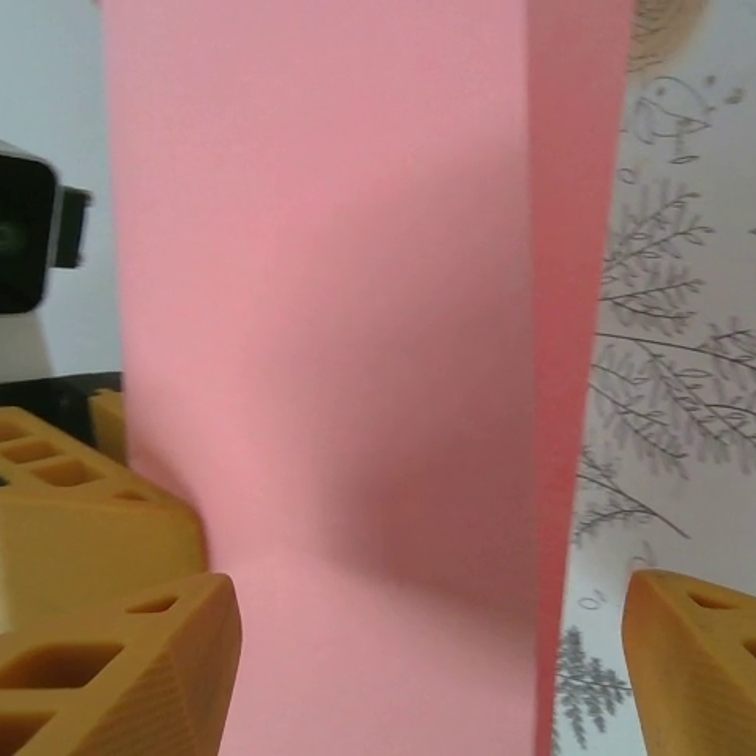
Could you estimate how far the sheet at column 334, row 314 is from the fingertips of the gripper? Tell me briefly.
Roughly 4.6 centimetres.
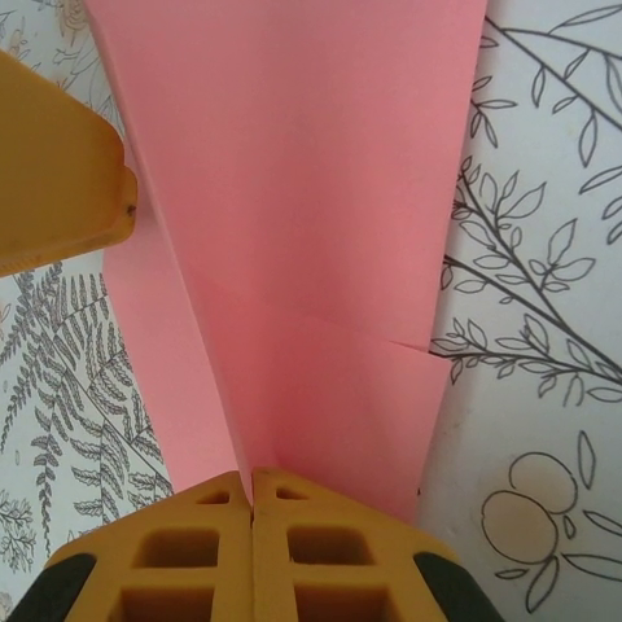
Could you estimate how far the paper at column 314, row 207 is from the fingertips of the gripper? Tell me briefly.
Roughly 5.5 centimetres.
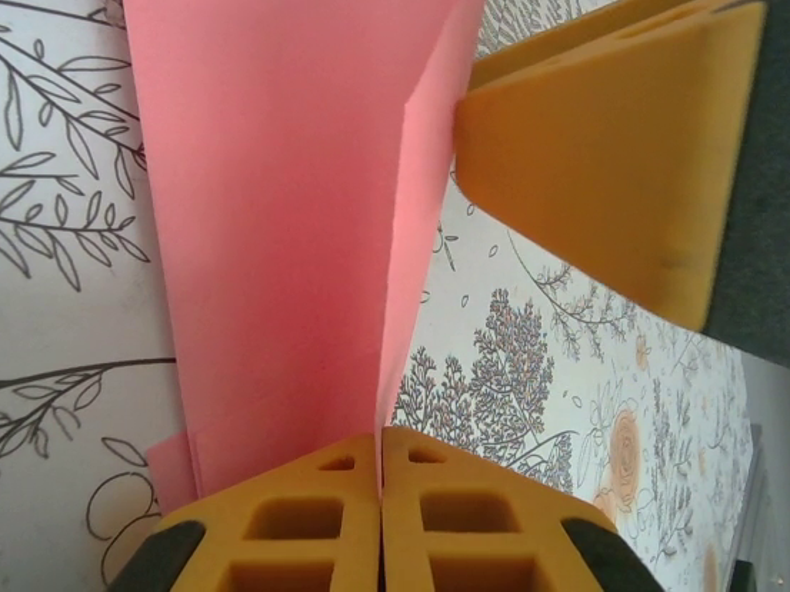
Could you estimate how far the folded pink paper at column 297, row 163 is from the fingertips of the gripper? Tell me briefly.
Roughly 5.0 centimetres.
